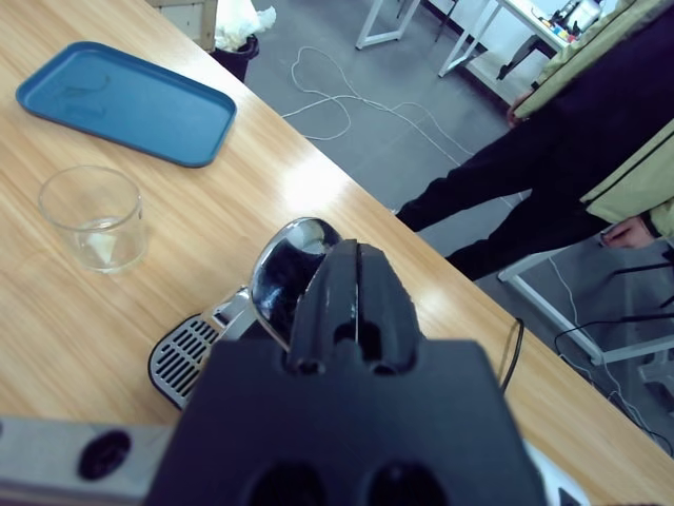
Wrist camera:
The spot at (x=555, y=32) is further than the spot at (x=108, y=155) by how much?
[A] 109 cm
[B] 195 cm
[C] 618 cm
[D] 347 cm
[B]
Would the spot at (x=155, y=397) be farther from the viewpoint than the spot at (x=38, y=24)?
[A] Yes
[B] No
[B]
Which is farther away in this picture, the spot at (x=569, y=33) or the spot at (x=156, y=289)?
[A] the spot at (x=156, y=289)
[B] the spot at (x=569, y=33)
[B]
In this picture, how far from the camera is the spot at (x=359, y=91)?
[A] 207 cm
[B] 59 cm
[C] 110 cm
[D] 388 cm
[A]
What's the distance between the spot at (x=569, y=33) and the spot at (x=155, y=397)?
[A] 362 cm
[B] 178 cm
[A]
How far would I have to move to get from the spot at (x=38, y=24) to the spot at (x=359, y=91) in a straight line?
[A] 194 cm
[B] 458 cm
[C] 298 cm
[A]
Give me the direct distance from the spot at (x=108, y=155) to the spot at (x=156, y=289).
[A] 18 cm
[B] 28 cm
[A]
